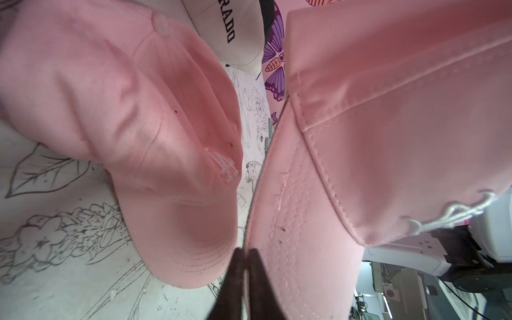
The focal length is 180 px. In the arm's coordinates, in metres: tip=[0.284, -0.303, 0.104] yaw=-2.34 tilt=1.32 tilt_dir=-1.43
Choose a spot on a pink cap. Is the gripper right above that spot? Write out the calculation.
Pink cap: pixel (116, 87)
Spot straight below the gripper: (247, 258)
Error right in the image ≈ -0.063 m
Error up in the image ≈ 0.070 m
Image right, in the arm's axes = (cos(yaw), sin(yaw)) = (cos(-2.34), sin(-2.34)) = (-0.696, -0.718)
Image up, in the arm's axes = (-sin(yaw), cos(yaw)) = (0.718, -0.696)
Move = error right * image right + error up * image up = -0.063 * (-0.696, -0.718) + 0.070 * (0.718, -0.696) = (0.094, -0.003) m
Goal = tip + move = (0.284, -0.303) + (0.094, -0.003) = (0.378, -0.306) m
Length of the move = sqrt(0.094^2 + (-0.003)^2) = 0.094 m
Lined up (within 0.02 m)? 0.094 >= 0.02, so no
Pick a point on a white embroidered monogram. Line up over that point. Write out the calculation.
White embroidered monogram: pixel (226, 164)
Spot straight below the gripper: (247, 258)
Error right in the image ≈ 0.042 m, ignoring height (the point only appears left of the landing spot because of the viewpoint)
Error up in the image ≈ 0.070 m
Image right, in the arm's axes = (cos(yaw), sin(yaw)) = (cos(-2.34), sin(-2.34)) = (-0.696, -0.718)
Image up, in the arm's axes = (-sin(yaw), cos(yaw)) = (0.718, -0.696)
Move = error right * image right + error up * image up = 0.042 * (-0.696, -0.718) + 0.070 * (0.718, -0.696) = (0.021, -0.079) m
Goal = tip + move = (0.284, -0.303) + (0.021, -0.079) = (0.305, -0.382) m
Length of the move = sqrt(0.021^2 + (-0.079)^2) = 0.082 m
Already lined up (within 0.02 m)? 0.082 >= 0.02, so no
